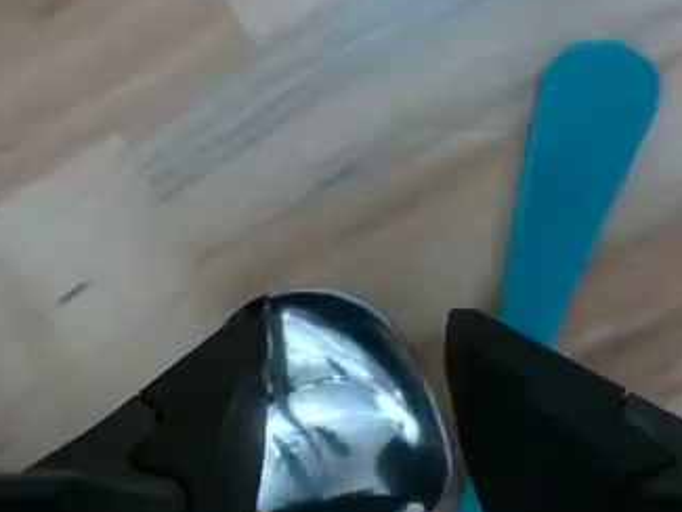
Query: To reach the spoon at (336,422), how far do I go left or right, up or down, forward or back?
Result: 0.1 inches left, 0.6 inches down, 0.1 inches back.
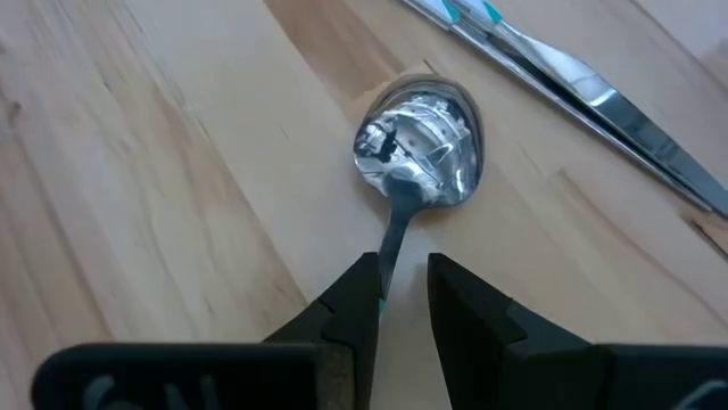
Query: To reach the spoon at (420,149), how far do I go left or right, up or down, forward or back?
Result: 0.2 inches right, 1.3 inches up, 0.3 inches forward.
